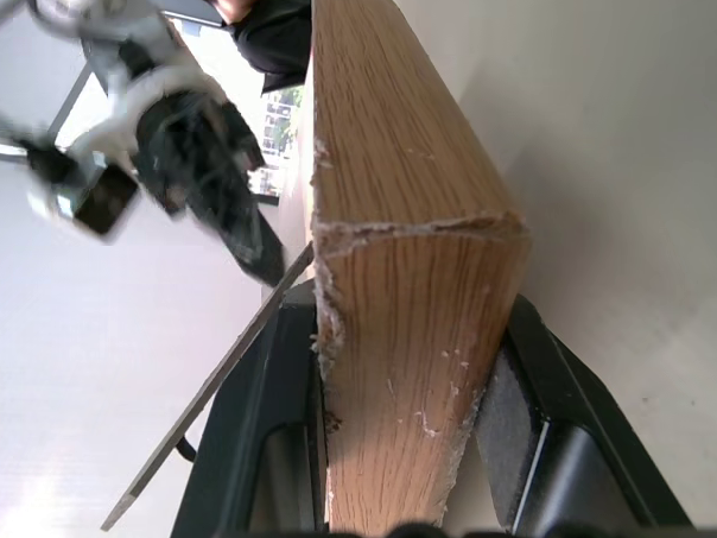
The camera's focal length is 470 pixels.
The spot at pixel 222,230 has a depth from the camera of 22.8 cm.
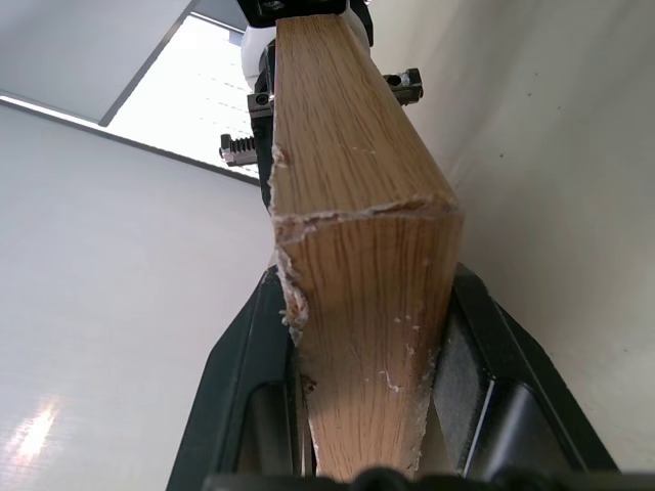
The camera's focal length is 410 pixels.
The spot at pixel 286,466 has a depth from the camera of 6.7 cm.
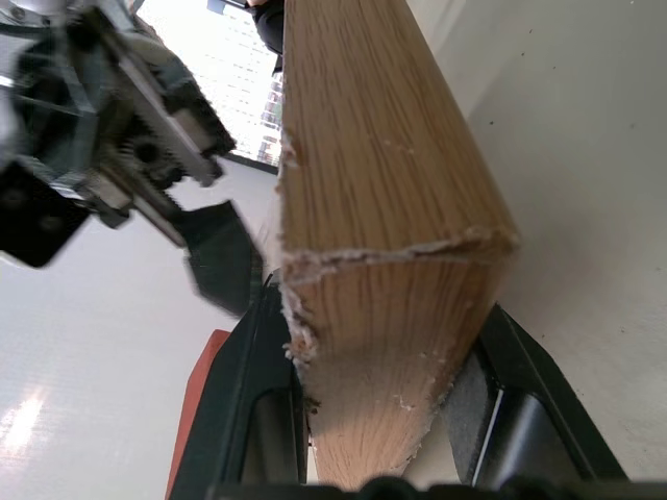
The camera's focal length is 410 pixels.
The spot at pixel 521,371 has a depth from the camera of 6.5 cm.
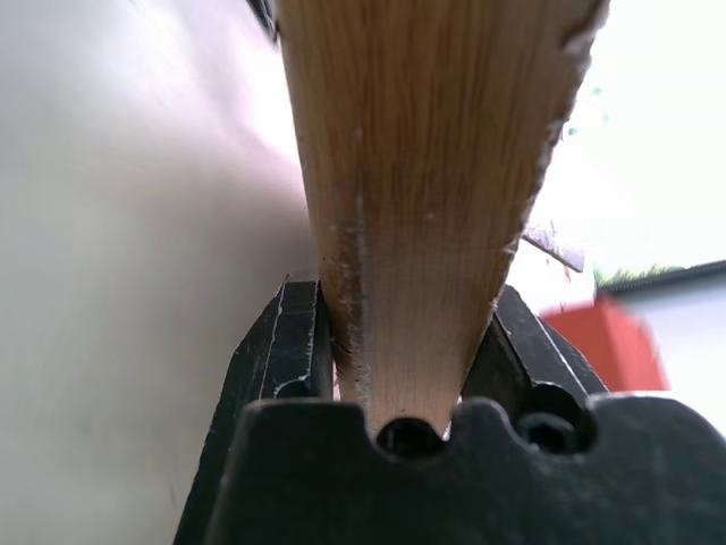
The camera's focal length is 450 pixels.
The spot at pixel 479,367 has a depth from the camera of 7.8 cm.
